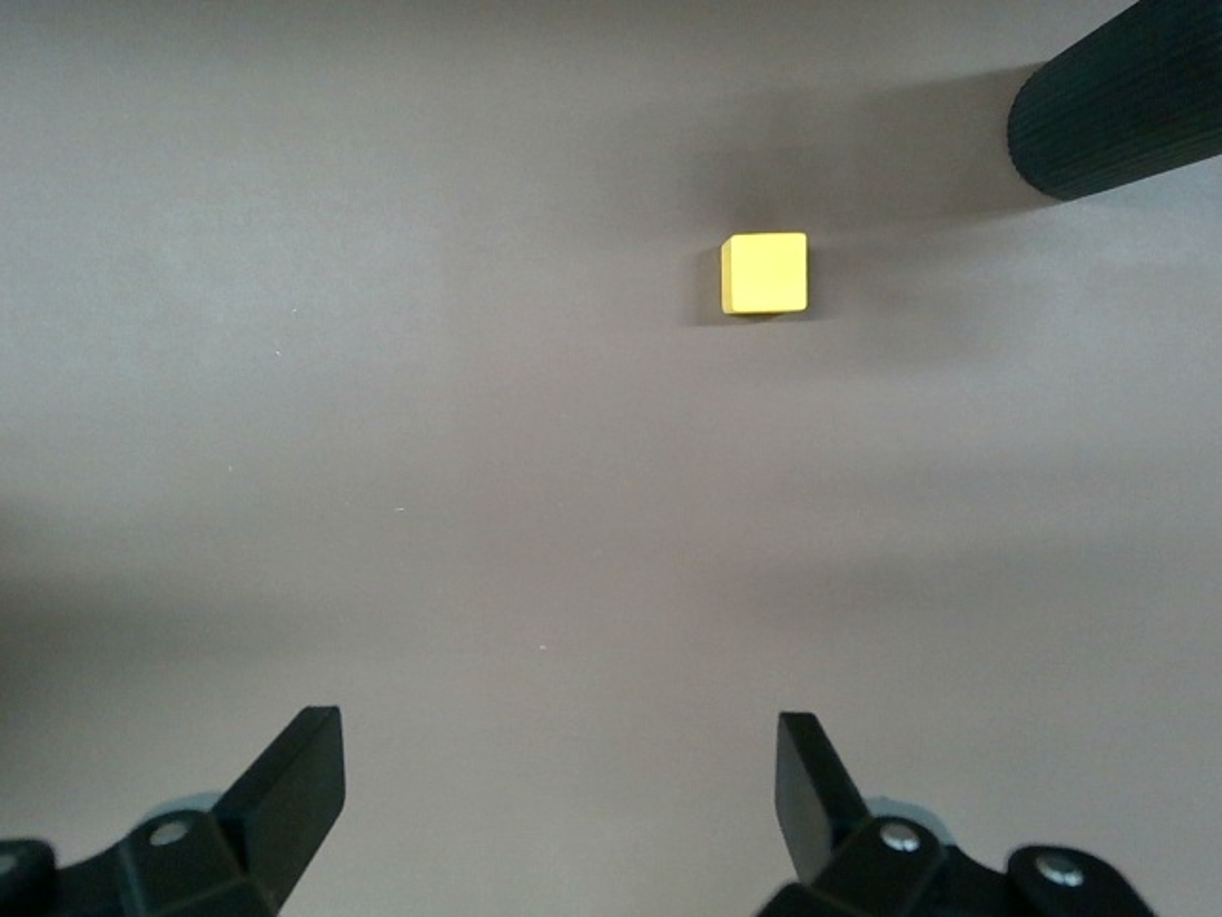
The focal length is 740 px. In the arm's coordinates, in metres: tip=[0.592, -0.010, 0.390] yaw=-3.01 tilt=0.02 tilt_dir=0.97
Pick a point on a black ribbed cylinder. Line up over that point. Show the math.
Black ribbed cylinder: at (1121, 109)
Where the gripper would land: (603, 472)
Gap right in the picture ≈ 0.289 m
Gap up in the picture ≈ 0.216 m
Picture right, in the arm's axes = (cos(yaw), sin(yaw)) = (cos(-3.01), sin(-3.01)) = (-0.991, -0.131)
Picture up, in the arm's axes = (-sin(yaw), cos(yaw)) = (0.131, -0.991)
Move = gap right × picture right + gap up × picture up = 0.289 × (-0.991, -0.131) + 0.216 × (0.131, -0.991) = (-0.258, -0.252) m
Goal = tip + move = (0.592, -0.010) + (-0.258, -0.252) = (0.334, -0.262) m
Distance to move = √((-0.258)² + (-0.252)²) = 0.361 m
Lined up already (within 0.02 m)? 0.361 ≥ 0.02, so no
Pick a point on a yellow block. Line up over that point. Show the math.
Yellow block: at (760, 262)
Where the gripper would land: (603, 472)
Gap right in the picture ≈ 0.105 m
Gap up in the picture ≈ 0.144 m
Picture right, in the arm's axes = (cos(yaw), sin(yaw)) = (cos(-3.01), sin(-3.01)) = (-0.991, -0.131)
Picture up, in the arm's axes = (-sin(yaw), cos(yaw)) = (0.131, -0.991)
Move = gap right × picture right + gap up × picture up = 0.105 × (-0.991, -0.131) + 0.144 × (0.131, -0.991) = (-0.085, -0.156) m
Goal = tip + move = (0.592, -0.010) + (-0.085, -0.156) = (0.507, -0.166) m
Distance to move = √((-0.085)² + (-0.156)²) = 0.178 m
Lined up already (within 0.02 m)? 0.178 ≥ 0.02, so no
